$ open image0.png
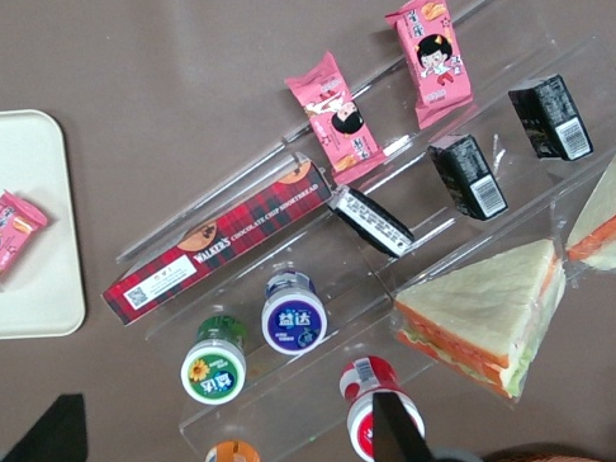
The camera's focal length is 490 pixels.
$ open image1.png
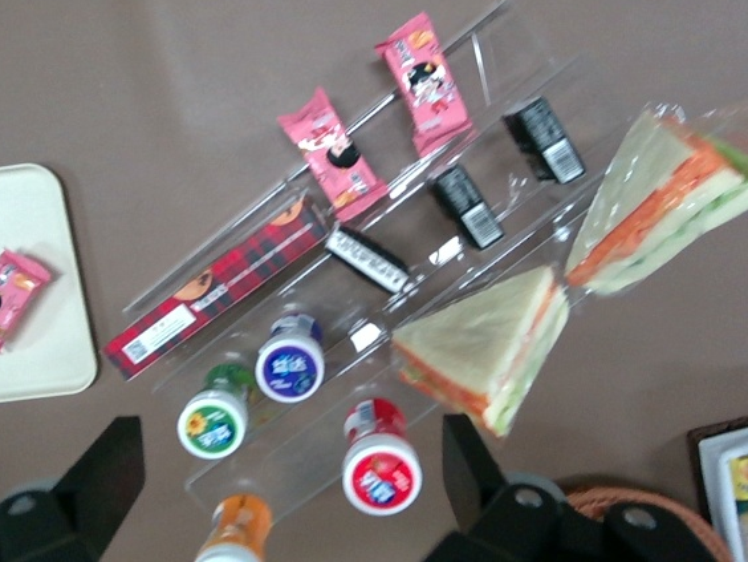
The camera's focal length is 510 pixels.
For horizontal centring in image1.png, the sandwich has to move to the left.
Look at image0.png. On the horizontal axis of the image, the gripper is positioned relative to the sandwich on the left.
